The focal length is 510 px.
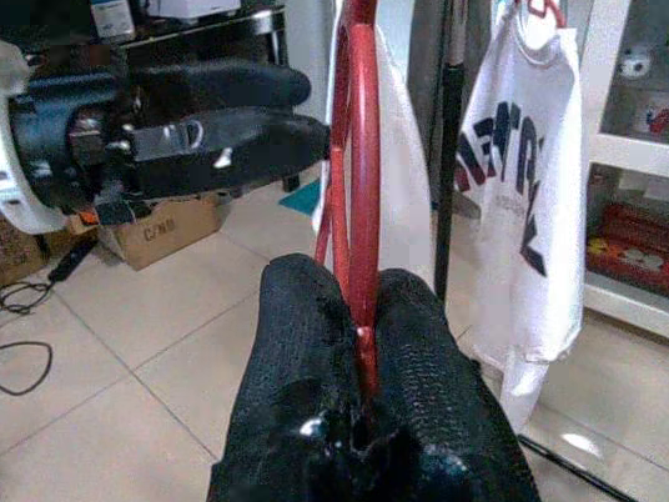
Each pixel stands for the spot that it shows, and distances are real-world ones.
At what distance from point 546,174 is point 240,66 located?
444mm

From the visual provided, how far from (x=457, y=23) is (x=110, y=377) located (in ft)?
3.40

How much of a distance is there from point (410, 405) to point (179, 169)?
0.12 m

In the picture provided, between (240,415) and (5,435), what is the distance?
126.3 cm

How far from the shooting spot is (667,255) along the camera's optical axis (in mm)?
1181

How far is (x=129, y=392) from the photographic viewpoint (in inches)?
44.11

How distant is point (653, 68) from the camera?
99.7 centimetres

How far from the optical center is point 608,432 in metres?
1.01

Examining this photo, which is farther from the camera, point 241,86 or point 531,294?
point 531,294

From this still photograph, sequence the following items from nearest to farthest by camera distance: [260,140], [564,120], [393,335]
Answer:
1. [393,335]
2. [260,140]
3. [564,120]

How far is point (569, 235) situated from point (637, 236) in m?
0.80

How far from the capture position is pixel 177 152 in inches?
6.15

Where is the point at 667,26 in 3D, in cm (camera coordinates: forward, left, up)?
(94.8, -60.5, 40.9)

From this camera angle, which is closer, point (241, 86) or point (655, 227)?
point (241, 86)

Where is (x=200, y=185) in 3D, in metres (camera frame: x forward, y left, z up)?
(0.165, 0.044, 0.022)

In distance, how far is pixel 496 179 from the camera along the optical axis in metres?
0.74

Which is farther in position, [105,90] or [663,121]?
[663,121]

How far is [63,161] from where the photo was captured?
0.16m

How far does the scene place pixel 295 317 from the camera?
0.07 meters

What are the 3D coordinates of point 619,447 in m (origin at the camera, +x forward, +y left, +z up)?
(0.983, -0.532, -0.367)

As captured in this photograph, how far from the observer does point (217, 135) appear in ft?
0.51

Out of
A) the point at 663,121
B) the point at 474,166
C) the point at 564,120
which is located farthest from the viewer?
the point at 663,121
